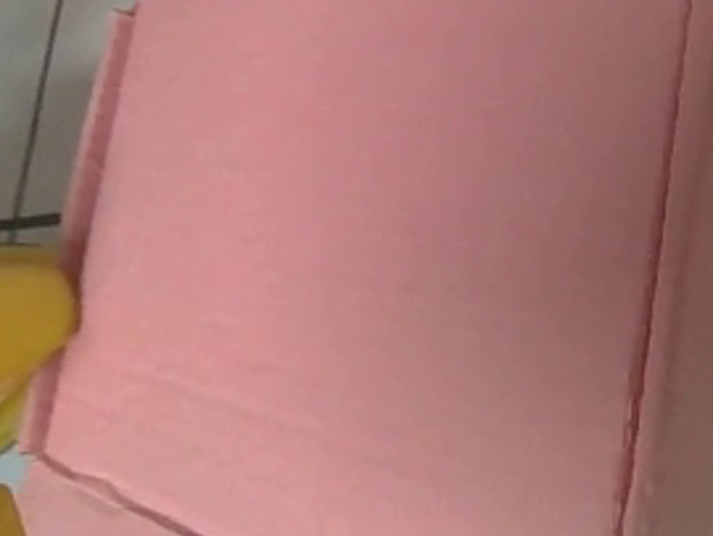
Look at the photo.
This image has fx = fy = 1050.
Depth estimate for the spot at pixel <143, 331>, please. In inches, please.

Around 8.1 inches.

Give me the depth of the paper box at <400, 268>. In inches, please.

About 6.2 inches.

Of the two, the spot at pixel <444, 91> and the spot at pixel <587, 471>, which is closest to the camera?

Pretty sure it's the spot at pixel <587, 471>.

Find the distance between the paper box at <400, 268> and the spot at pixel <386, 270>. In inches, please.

0.1 inches

